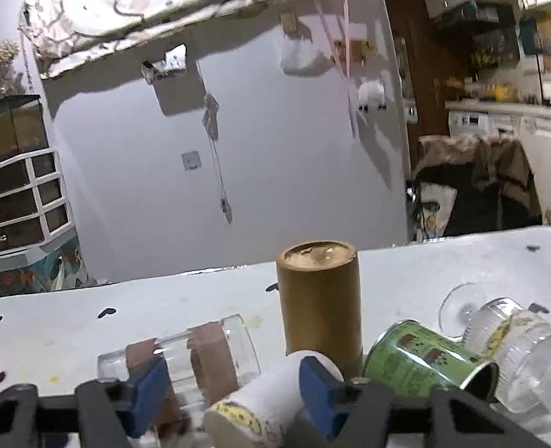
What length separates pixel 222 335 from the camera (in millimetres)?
308

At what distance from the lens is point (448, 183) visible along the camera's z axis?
1.175m

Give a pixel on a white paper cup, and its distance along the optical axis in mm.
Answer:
[258,419], 228 mm

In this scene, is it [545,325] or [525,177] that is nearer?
[545,325]

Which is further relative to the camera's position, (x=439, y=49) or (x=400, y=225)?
(x=439, y=49)

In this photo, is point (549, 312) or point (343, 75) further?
point (343, 75)

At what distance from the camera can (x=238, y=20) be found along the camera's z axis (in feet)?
3.548

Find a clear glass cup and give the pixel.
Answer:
(522, 354)

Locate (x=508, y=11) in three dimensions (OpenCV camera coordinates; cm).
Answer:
(182.1, -167.5, 223.9)

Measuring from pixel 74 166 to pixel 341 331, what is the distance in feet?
3.964

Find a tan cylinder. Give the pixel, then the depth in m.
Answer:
[320,305], 0.304 m

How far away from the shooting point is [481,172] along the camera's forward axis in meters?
1.162

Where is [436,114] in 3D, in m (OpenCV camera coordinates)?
(1.452, -1.008, 3.178)

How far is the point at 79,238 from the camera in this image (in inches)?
50.40

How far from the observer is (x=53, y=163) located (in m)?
1.175

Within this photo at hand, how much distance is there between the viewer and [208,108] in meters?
1.166

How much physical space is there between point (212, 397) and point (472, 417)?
0.256 m

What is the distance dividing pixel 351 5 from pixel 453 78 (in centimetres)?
254.3

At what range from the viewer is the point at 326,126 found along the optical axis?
1175 millimetres

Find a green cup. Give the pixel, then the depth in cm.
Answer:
[426, 364], 24.1 cm

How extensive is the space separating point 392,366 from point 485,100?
110.26 inches
